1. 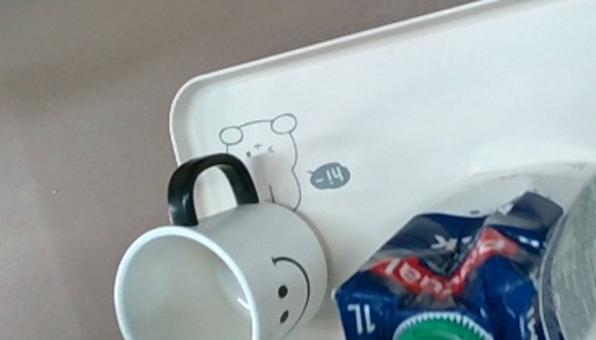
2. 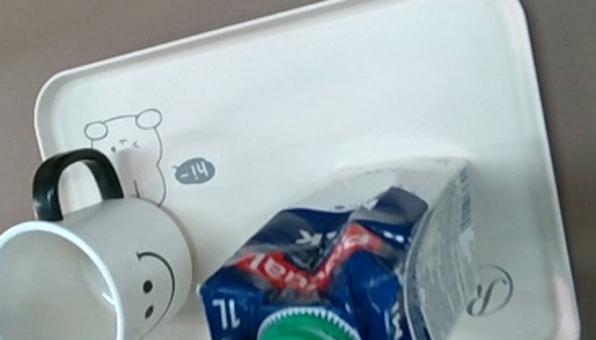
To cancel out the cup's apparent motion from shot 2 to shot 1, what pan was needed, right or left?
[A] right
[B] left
A
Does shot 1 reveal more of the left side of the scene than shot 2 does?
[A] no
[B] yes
B
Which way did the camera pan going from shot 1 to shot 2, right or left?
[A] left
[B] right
B
